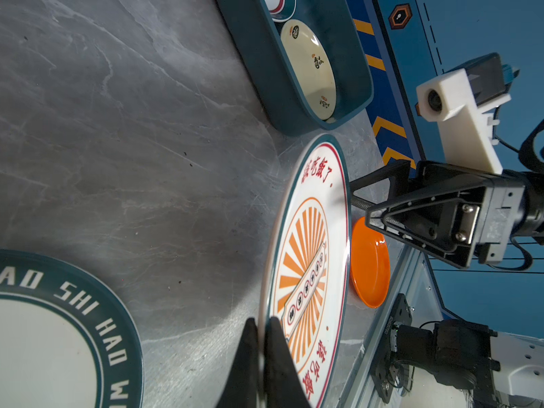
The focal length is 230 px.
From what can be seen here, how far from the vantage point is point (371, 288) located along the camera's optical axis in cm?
42.6

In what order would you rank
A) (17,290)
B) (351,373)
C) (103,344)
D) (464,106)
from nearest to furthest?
(17,290)
(103,344)
(464,106)
(351,373)

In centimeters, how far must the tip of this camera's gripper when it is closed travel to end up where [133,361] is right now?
12.7

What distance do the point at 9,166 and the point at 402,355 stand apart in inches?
22.73

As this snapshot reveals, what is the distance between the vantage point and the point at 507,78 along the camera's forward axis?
0.598ft

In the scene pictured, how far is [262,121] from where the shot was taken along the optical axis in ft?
1.018

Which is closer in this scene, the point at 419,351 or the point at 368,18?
the point at 419,351

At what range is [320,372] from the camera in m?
0.171

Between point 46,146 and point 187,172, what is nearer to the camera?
point 46,146

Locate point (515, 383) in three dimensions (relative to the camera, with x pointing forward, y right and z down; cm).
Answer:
(32.8, 33.1, 22.9)

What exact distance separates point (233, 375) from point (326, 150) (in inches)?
5.22

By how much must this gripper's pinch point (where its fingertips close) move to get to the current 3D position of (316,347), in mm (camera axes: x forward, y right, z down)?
(76, 36, 51)

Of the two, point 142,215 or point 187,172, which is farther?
point 187,172

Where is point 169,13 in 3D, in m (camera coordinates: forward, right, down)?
(0.238, -0.111, -0.192)

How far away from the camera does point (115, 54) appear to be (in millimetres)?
196

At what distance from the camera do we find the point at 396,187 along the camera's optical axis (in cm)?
25.5

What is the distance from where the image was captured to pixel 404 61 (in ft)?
1.790

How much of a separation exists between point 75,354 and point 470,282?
837 mm

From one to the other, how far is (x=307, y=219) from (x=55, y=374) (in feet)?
0.608

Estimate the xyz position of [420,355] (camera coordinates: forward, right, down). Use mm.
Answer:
(414, 259, 248)

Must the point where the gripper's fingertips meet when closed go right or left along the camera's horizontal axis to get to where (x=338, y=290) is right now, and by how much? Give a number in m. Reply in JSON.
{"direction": "right", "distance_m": 0.067}

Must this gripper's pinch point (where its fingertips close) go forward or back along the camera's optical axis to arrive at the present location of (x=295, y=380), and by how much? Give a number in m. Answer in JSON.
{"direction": "back", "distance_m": 0.032}

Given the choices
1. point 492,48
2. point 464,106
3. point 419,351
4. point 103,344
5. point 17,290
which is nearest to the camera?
point 17,290

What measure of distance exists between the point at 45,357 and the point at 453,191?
0.297 metres

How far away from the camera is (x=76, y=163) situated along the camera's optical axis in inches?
6.54

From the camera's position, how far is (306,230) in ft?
0.501

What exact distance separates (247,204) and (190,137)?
93 mm
